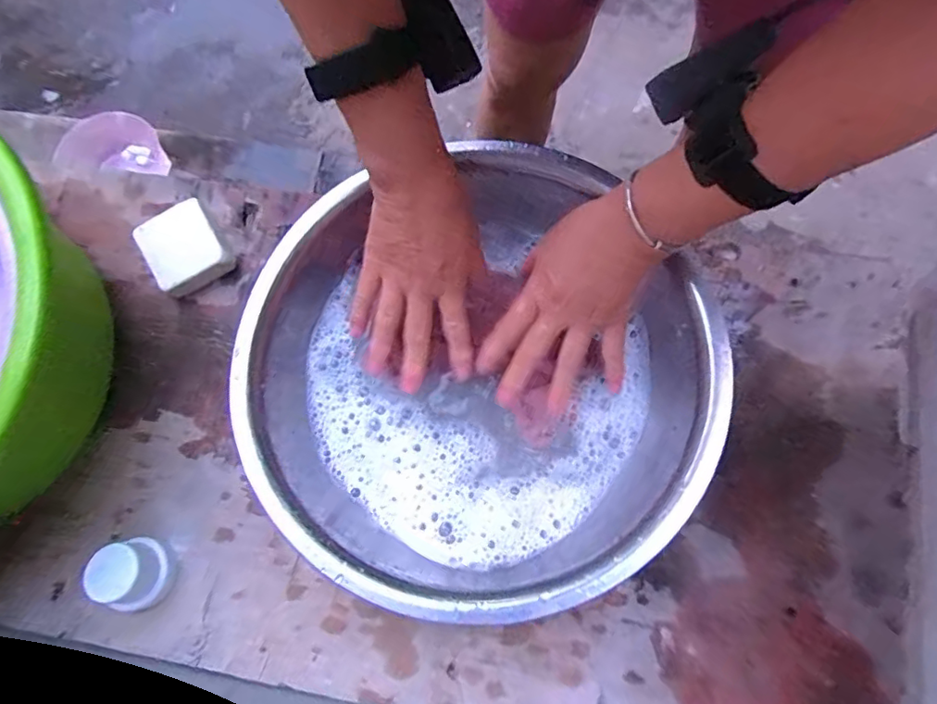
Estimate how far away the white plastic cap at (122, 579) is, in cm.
46.9
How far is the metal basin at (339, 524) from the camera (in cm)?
44.8
